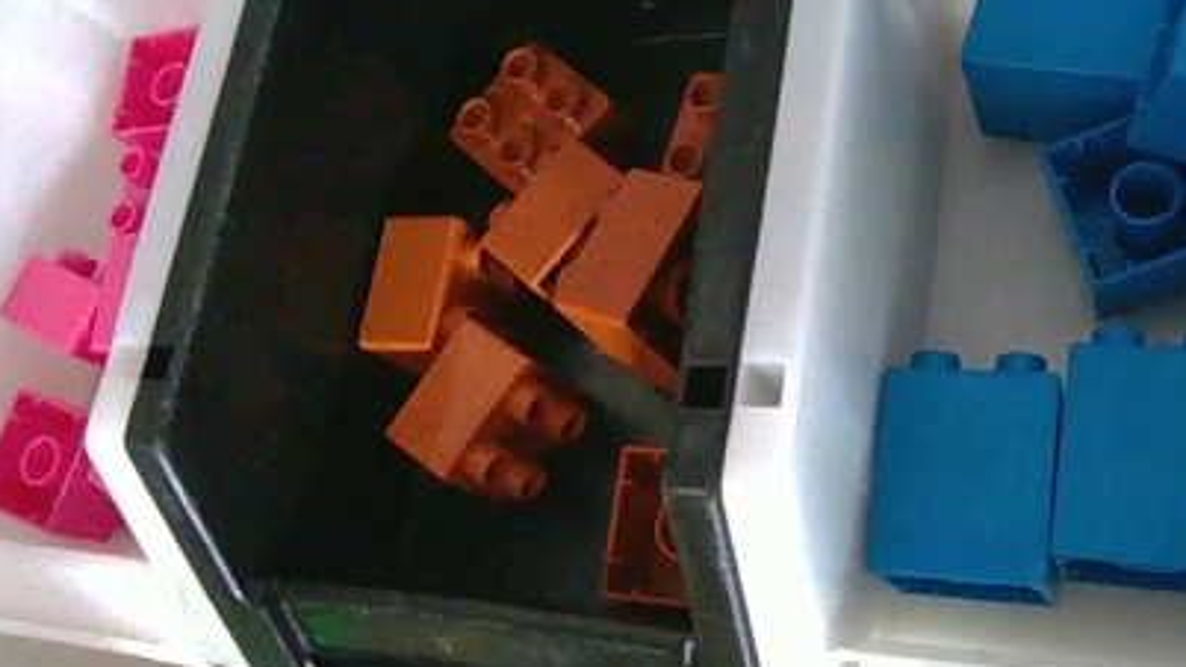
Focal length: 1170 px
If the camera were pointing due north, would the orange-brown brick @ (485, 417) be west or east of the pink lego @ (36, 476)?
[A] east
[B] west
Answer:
A
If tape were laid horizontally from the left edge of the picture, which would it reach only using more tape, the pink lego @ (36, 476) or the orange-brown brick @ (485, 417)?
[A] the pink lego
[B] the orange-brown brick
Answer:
B
